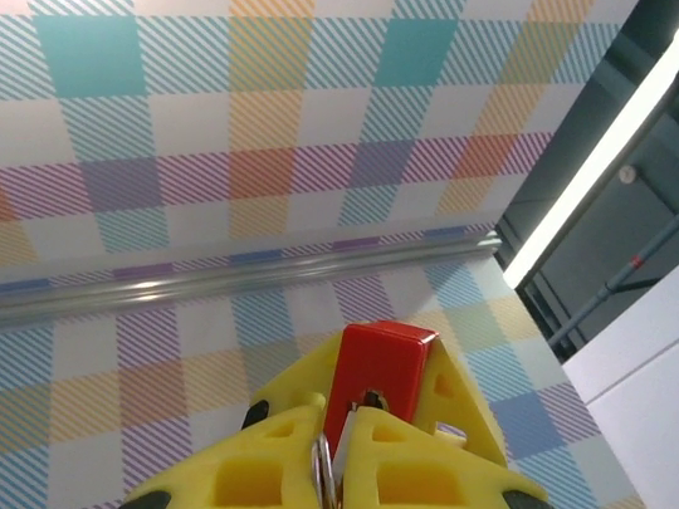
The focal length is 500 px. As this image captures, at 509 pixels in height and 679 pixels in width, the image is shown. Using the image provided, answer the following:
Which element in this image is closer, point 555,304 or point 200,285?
point 200,285

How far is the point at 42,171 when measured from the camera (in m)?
0.56

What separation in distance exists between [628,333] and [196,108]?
1933mm

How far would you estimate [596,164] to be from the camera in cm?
199.3

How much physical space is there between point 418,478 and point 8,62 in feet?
1.80

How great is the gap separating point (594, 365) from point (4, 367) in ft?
6.92

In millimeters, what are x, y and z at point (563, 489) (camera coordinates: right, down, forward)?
(317, 332, 699)

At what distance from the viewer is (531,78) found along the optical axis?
2.191ft

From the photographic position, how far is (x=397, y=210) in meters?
0.82

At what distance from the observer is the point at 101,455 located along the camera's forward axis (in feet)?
2.08

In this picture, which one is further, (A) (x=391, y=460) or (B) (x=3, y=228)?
(B) (x=3, y=228)

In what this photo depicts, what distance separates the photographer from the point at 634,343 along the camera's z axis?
6.216 feet

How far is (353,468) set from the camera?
6.9cm

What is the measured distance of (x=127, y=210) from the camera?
25.64 inches

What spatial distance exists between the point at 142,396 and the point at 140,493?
2.285 feet

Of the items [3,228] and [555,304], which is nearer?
[3,228]

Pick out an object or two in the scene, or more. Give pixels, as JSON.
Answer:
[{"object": "key", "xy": [335, 470]}]

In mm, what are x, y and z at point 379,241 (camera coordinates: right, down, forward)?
(70, -22, 878)
